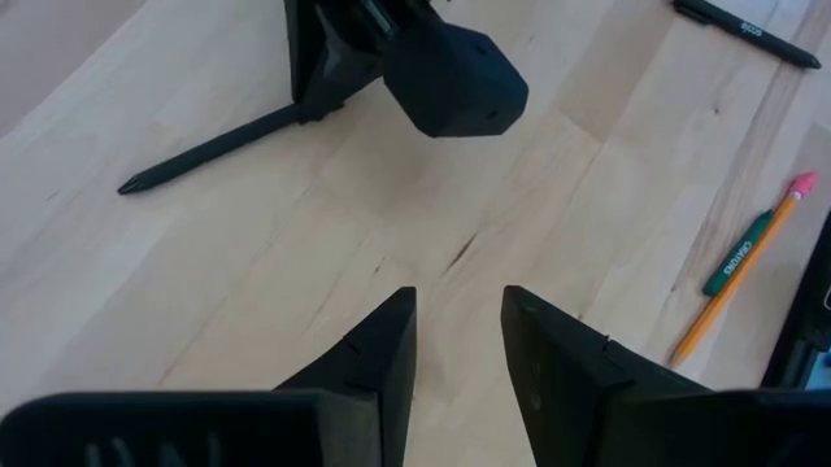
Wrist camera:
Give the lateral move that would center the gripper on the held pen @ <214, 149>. 12.7 cm left
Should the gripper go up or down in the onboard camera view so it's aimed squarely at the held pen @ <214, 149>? up
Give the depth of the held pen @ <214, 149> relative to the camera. 23.8 cm
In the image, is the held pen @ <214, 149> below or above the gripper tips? above
